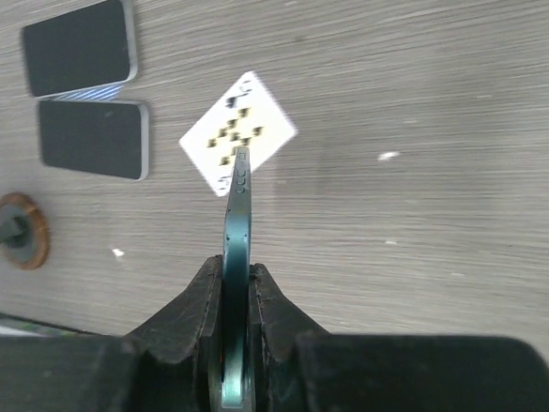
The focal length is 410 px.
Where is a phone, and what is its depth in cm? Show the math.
Pixel: (94, 133)
Opposite edges: (92, 173), (93, 103)
Apparent size = √((93 − 92)² + (173 − 103)²) = 70 px
Physical size ≈ 6.8 cm
Distance from the camera = focal length × physical size ÷ apparent size = 410 × 6.8 ÷ 70 = 39.8 cm
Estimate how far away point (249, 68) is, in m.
0.318
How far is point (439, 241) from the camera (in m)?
0.284
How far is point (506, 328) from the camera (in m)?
0.277
